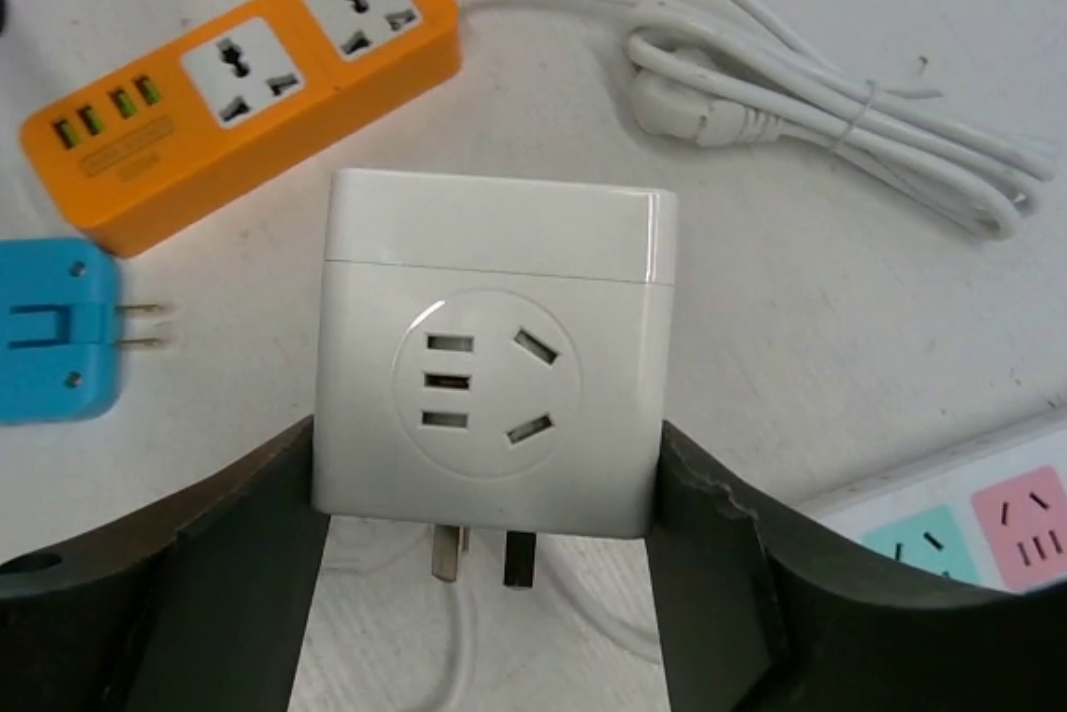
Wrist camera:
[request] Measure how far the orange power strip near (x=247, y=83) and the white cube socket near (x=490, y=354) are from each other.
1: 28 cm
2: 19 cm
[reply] 2
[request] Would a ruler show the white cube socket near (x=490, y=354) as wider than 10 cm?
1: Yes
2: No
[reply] 2
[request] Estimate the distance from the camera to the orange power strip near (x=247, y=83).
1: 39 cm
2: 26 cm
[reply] 2
